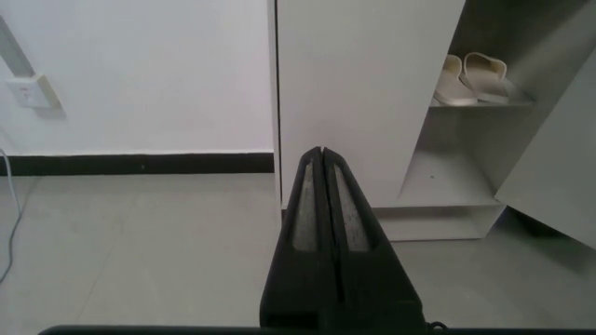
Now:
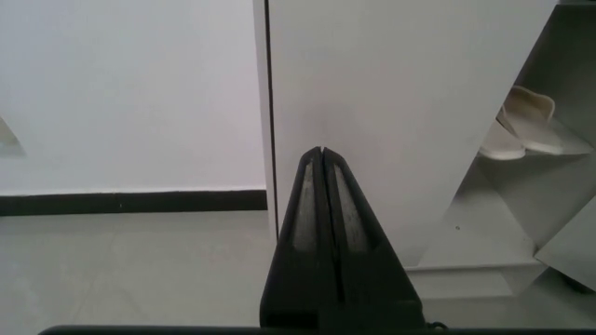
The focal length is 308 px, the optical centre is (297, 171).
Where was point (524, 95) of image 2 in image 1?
[483, 59]
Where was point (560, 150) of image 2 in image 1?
[506, 100]
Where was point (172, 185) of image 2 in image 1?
[189, 148]
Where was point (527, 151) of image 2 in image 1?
[479, 100]
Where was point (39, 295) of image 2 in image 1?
[79, 235]
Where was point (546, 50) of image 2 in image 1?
[502, 26]
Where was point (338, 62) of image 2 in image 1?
[327, 16]
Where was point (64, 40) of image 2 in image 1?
[109, 16]
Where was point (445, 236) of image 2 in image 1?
[421, 183]
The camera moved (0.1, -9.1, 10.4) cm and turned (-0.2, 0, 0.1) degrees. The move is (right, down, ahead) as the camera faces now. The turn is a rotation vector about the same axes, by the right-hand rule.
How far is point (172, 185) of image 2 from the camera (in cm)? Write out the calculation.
In image 1: (189, 148)
Lens distortion: small
Without the rotation = (189, 148) rotated by (0.2, 0, -0.1) degrees = (189, 147)
Shift in y = 147 − 185 = -38 px
Pixels from centre = 147 − 171 = -24 px
Depth = (focal length × move down − pixels from centre × move ahead) / shift = (308 × (-9.1) − (-24) × 10.4) / (-38) = (-2802.8 − (-249.6)) / (-38) = -2553.2 / (-38) = 67.2 cm
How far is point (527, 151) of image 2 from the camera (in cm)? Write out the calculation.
In image 1: (479, 100)
Lens distortion: small
Without the rotation = (479, 100) rotated by (0.2, 0, -0.1) degrees = (479, 99)
Shift in y = 99 − 151 = -52 px
Pixels from centre = 99 − 171 = -72 px
Depth = (focal length × move down − pixels from centre × move ahead) / shift = (308 × (-9.1) − (-72) × 10.4) / (-52) = (-2802.8 − (-748.8)) / (-52) = -2054 / (-52) = 39.5 cm
